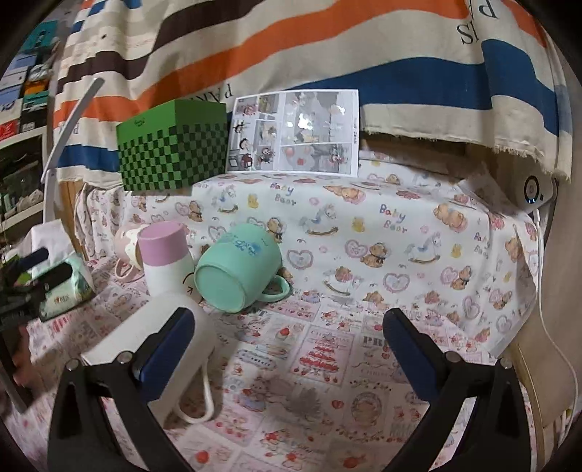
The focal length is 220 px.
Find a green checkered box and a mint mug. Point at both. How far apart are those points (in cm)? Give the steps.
Green checkered box: at (174, 145), depth ~ 25.3 cm
Mint mug: at (233, 272), depth ~ 22.7 cm
Difference across the image ~ 19.2 cm
Depth difference = 25.3 - 22.7 = 2.6 cm
Distance = sqrt(difference across the image**2 + depth difference**2) = sqrt(19.2**2 + 2.6**2) = 19.4 cm
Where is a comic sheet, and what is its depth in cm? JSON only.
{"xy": [298, 130], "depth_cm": 32.7}
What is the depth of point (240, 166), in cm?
36.1
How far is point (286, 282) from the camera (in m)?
0.303
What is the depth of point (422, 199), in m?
0.216
